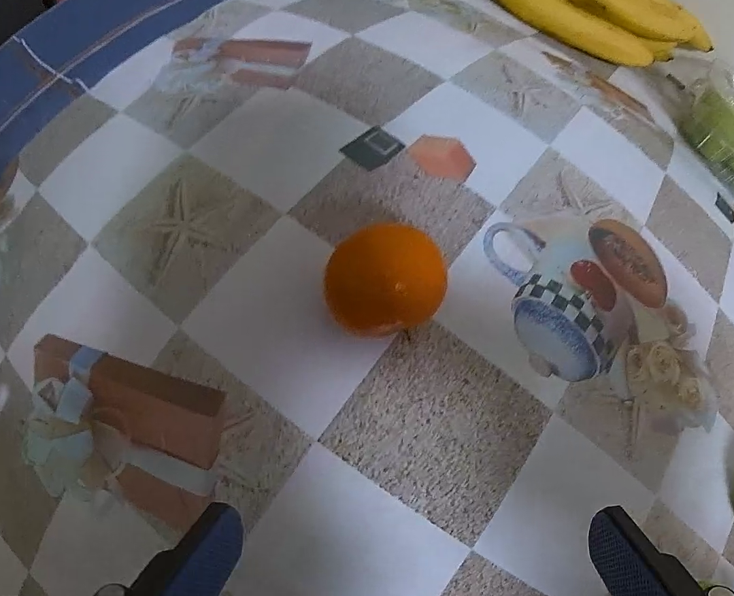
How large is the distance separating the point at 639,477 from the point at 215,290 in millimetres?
187

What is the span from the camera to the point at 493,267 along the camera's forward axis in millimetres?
165

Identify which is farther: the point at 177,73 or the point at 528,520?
the point at 177,73

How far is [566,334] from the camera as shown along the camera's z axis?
157mm

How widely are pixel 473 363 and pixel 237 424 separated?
87 mm

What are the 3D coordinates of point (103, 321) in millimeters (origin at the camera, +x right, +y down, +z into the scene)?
(-105, 4, 142)

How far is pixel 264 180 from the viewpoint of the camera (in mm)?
172

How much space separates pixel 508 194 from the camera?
0.18m

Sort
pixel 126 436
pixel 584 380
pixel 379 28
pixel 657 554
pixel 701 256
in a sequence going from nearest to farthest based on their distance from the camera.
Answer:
pixel 657 554, pixel 126 436, pixel 584 380, pixel 701 256, pixel 379 28

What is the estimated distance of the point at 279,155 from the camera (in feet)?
0.58

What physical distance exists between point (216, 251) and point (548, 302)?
5.30 inches

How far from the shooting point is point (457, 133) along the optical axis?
0.19m

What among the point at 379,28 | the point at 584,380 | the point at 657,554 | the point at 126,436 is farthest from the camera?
the point at 379,28

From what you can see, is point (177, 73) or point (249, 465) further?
point (177, 73)

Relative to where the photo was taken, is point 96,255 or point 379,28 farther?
point 379,28

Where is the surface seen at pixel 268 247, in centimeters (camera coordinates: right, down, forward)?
(-3.8, -2.0, 16.0)

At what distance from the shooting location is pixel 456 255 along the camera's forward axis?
165 millimetres

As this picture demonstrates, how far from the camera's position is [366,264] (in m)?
0.12

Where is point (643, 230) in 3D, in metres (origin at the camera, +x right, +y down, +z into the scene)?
(0.144, -0.043, 0.186)

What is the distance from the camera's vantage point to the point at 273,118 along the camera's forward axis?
7.38 inches

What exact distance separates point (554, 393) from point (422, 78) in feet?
0.58

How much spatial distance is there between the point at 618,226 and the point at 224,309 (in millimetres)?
186

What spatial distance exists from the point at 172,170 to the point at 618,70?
0.33m
